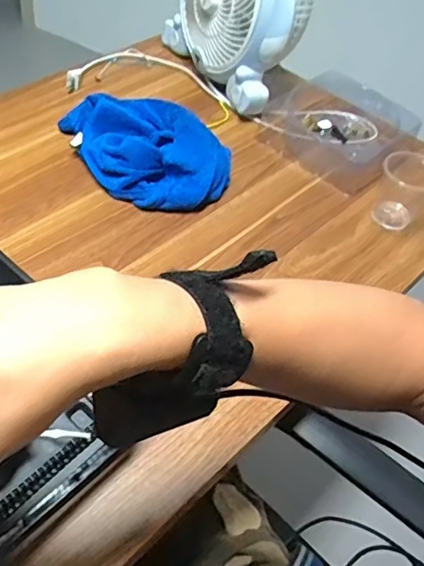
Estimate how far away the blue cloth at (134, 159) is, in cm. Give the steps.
Edges: (77, 153), (230, 153)
Physical size ≈ 19.9 cm
Size in pixels = 230 - 77 = 153 px
Focal length ≈ 550 px
Distance = focal length · physical size / size in pixels = 550 · 19.9 / 153 = 71.5 cm
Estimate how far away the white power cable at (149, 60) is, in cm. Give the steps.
Edges: (65, 83), (226, 97)
Physical size ≈ 25.6 cm
Size in pixels = √((226 - 65)² + (97 - 83)²) = 162 px
Distance = focal length · physical size / size in pixels = 550 · 25.6 / 162 = 86.9 cm
